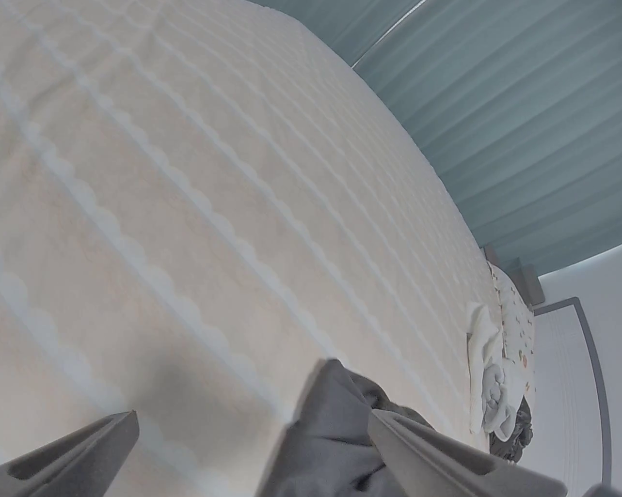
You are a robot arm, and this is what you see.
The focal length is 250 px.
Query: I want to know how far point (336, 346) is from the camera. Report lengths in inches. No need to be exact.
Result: 9 in
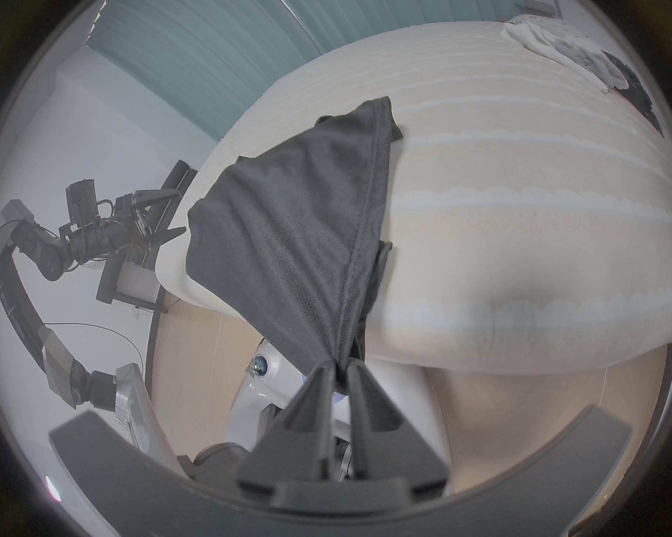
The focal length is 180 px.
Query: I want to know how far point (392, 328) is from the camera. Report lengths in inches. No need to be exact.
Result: 4 in
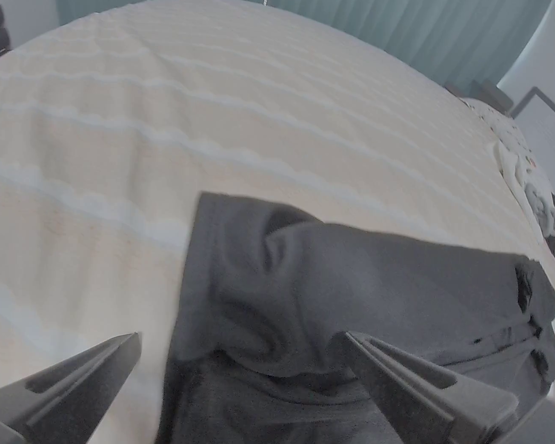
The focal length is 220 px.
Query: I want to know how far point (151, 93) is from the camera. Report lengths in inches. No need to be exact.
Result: 7 in
